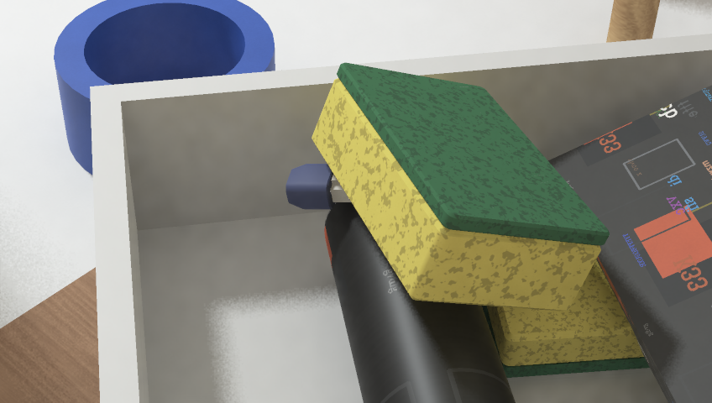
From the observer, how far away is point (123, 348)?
0.415 m

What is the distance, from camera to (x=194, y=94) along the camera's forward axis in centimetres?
52.2

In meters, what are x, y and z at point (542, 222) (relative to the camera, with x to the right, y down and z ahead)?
(0.064, 0.007, 0.434)

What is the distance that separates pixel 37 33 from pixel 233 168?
198 millimetres

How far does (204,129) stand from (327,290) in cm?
8.7

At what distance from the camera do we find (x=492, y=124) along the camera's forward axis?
0.493 metres

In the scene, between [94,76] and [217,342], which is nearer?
[217,342]

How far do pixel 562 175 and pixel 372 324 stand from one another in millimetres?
126

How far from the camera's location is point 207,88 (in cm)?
52.5

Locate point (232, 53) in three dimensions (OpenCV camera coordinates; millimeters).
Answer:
(-62, -74, 628)

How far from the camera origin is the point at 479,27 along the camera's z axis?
70.1 cm

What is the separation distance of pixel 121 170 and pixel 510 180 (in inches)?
5.89

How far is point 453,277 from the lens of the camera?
0.429m

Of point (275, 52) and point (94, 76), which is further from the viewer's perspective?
point (275, 52)

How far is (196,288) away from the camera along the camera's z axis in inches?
21.16

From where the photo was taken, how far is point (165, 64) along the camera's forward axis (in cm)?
64.8
